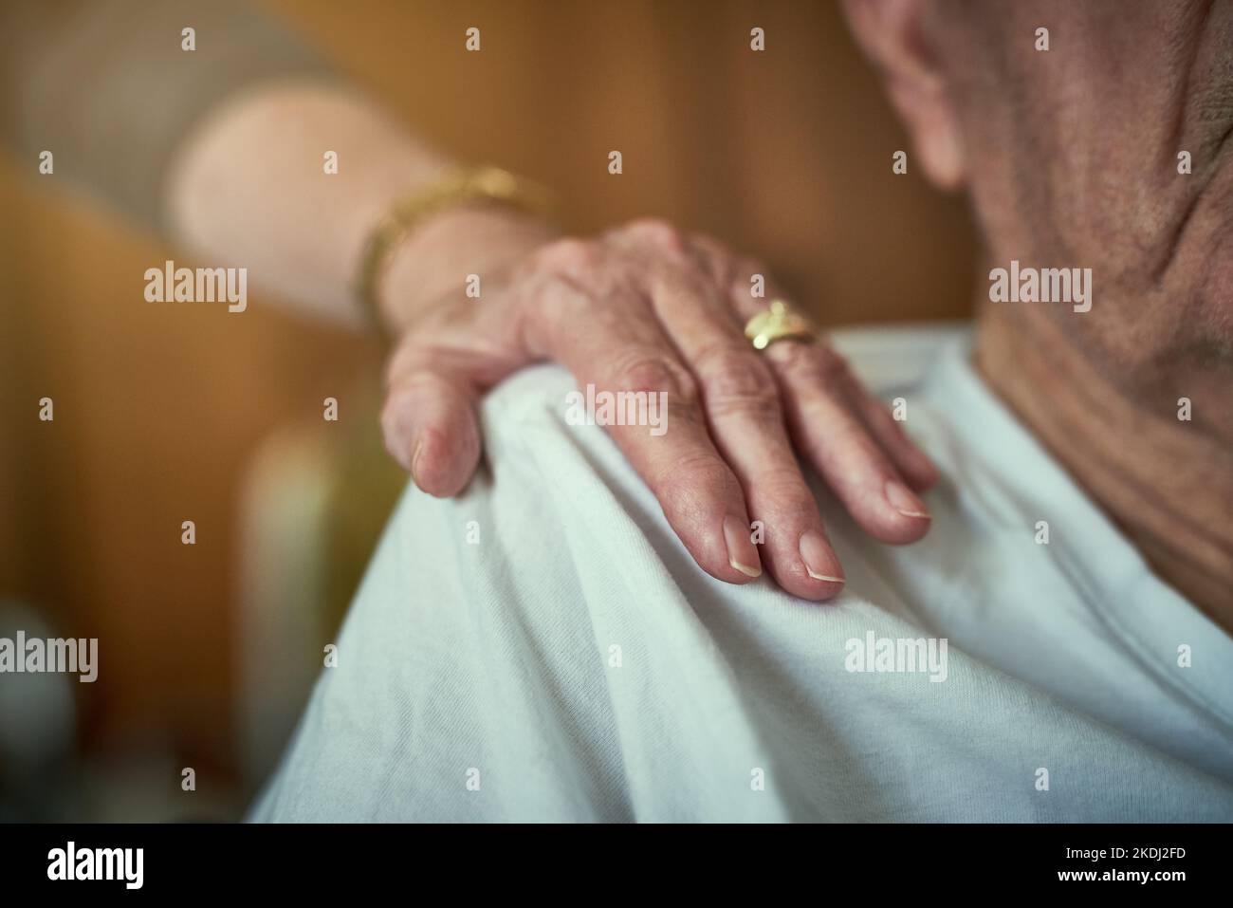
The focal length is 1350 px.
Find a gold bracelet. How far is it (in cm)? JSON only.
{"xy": [434, 204], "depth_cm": 45.2}
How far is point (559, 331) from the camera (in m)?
0.34
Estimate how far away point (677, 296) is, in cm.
35.4
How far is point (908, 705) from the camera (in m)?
0.29
